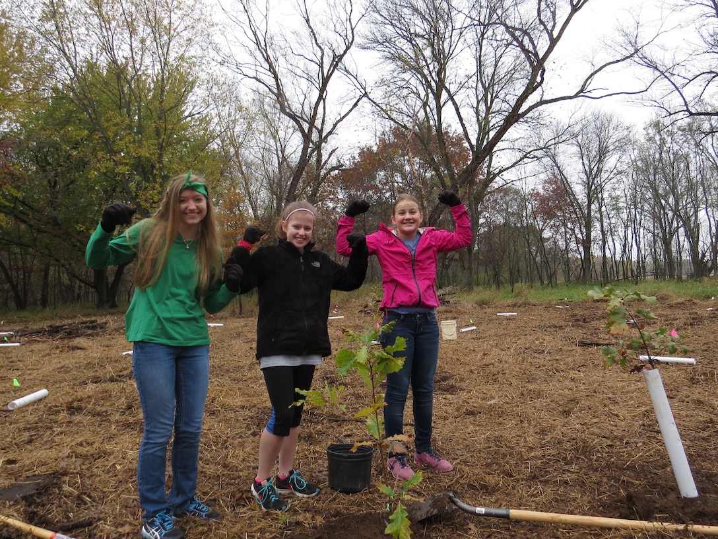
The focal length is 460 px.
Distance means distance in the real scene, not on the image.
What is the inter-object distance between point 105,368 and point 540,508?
6110 mm

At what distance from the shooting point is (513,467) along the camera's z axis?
300 centimetres

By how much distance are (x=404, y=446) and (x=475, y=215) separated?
18.0 m

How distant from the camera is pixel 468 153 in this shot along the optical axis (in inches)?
978

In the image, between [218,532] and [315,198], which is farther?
[315,198]

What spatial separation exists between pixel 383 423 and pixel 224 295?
3.92ft

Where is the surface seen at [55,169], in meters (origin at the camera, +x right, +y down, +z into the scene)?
(-13.05, -4.29, 19.78)

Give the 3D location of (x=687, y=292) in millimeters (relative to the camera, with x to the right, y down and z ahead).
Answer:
(9853, 703, 13820)

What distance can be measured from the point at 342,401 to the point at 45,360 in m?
5.48

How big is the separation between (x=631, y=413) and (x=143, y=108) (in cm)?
1980

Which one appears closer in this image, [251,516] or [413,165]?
[251,516]

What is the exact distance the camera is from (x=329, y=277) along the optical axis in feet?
9.06

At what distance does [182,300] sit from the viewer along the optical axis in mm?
2359

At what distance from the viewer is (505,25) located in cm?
1438

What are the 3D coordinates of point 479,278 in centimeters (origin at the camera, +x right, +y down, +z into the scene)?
(1107, 82, 4231)

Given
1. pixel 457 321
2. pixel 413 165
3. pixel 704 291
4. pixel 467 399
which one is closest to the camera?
pixel 467 399

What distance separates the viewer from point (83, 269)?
25.3m

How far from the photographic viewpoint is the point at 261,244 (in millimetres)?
15016

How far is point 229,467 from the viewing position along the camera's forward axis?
3180mm

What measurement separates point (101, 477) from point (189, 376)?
130 centimetres

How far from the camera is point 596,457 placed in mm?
3086

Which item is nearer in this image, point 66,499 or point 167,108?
point 66,499

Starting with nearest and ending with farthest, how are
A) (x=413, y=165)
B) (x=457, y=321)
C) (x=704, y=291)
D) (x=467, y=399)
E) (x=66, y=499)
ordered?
1. (x=66, y=499)
2. (x=467, y=399)
3. (x=457, y=321)
4. (x=704, y=291)
5. (x=413, y=165)
